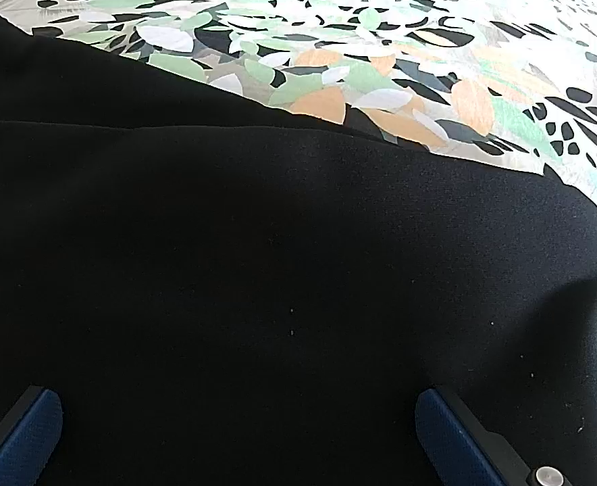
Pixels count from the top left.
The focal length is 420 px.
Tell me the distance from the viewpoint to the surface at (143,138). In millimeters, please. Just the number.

131

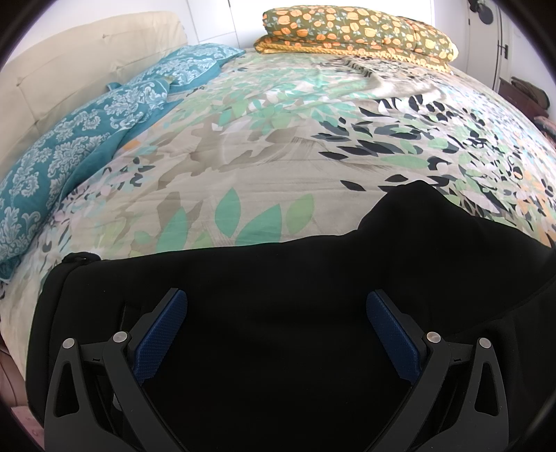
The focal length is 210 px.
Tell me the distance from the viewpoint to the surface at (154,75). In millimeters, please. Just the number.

547

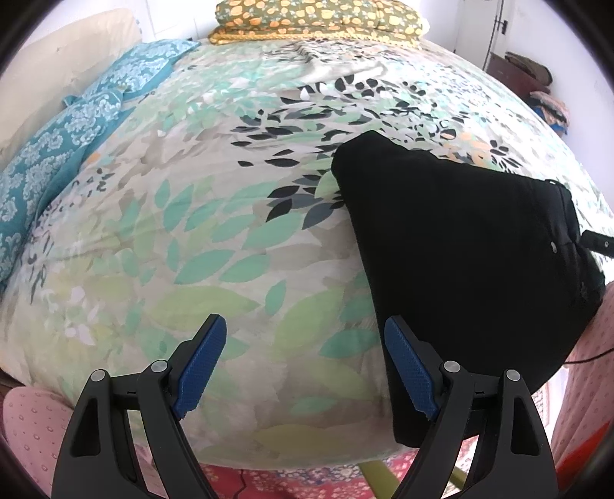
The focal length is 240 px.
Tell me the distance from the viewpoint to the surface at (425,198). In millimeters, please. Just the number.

161

